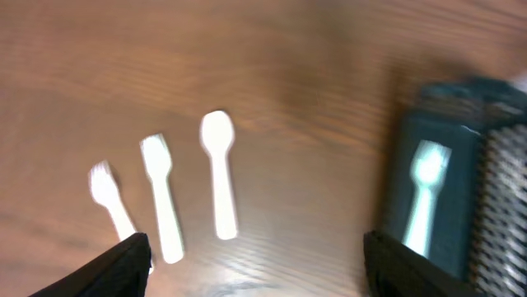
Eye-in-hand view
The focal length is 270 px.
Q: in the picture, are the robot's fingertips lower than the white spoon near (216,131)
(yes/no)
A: Yes.
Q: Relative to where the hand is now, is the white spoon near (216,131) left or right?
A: Left.
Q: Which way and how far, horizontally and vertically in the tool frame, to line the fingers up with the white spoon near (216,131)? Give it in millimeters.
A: Left: 64 millimeters, down: 61 millimeters.
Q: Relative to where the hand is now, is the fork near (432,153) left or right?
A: Right.
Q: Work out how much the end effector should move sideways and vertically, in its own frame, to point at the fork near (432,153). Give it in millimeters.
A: Right: 205 millimeters, down: 77 millimeters.
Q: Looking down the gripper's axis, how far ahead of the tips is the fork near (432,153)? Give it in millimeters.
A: 221 millimeters.
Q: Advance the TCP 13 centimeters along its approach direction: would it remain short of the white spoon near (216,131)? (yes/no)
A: Yes.
